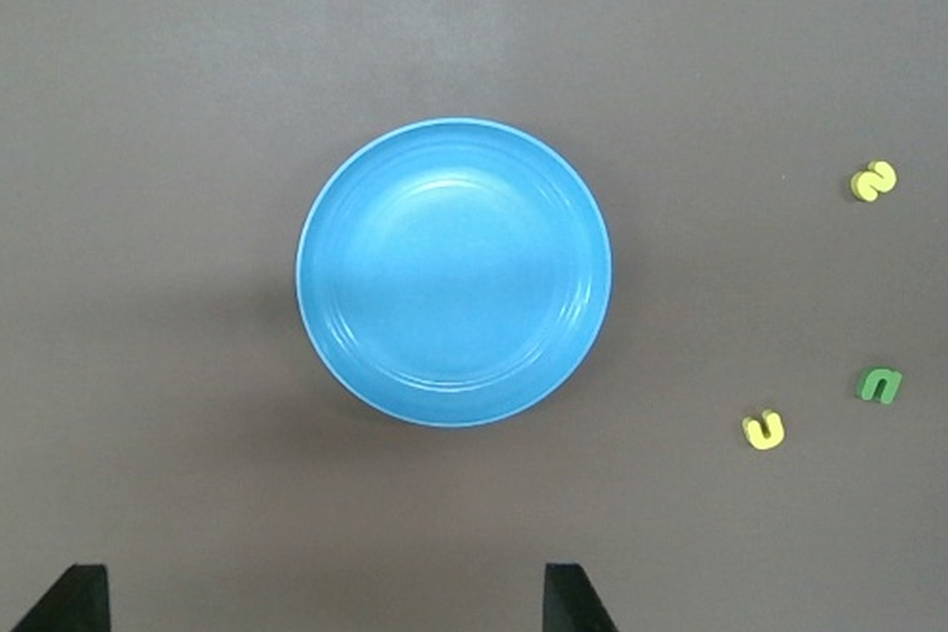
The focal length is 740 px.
1. What's the approach-axis offset to the blue plate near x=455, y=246 from the fingertips? Round it. Write numbers in words.
Thirty-two centimetres
2. in gripper-cam coordinates, is the blue plate an up move or a down move?
Up
3. How far should you strafe to line up with the blue plate? Round it. Write numbers in words.
Six centimetres right
